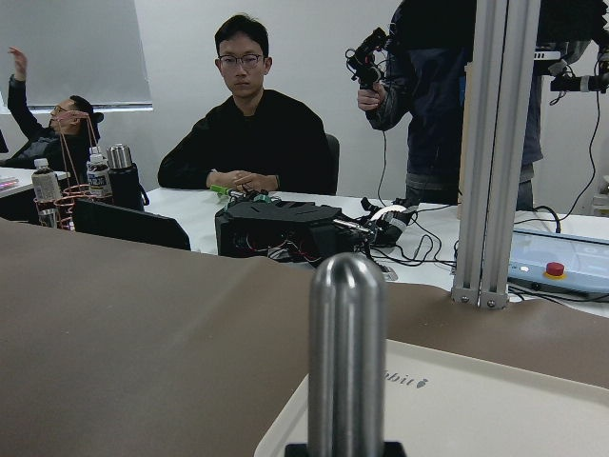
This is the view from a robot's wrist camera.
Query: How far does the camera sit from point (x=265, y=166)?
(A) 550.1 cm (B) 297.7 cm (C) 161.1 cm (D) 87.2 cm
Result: (C) 161.1 cm
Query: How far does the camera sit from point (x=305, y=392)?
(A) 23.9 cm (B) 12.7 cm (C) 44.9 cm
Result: (C) 44.9 cm
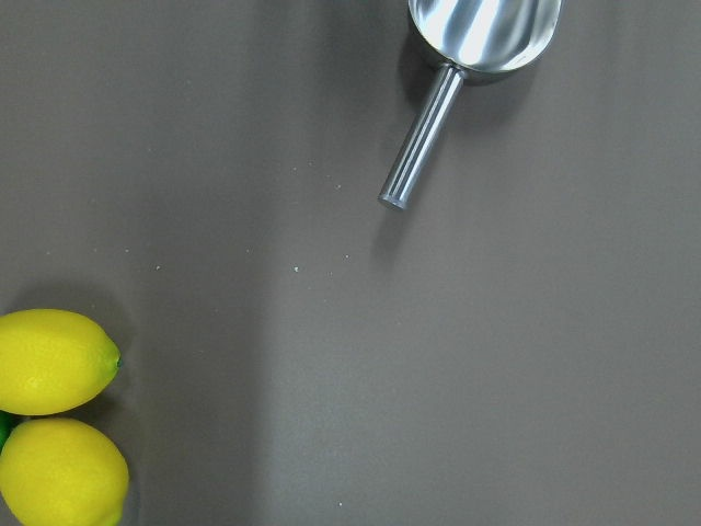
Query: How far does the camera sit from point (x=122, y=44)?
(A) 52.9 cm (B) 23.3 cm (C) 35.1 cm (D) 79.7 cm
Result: (C) 35.1 cm
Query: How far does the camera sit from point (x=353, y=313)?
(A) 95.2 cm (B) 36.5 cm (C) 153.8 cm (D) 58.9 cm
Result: (B) 36.5 cm
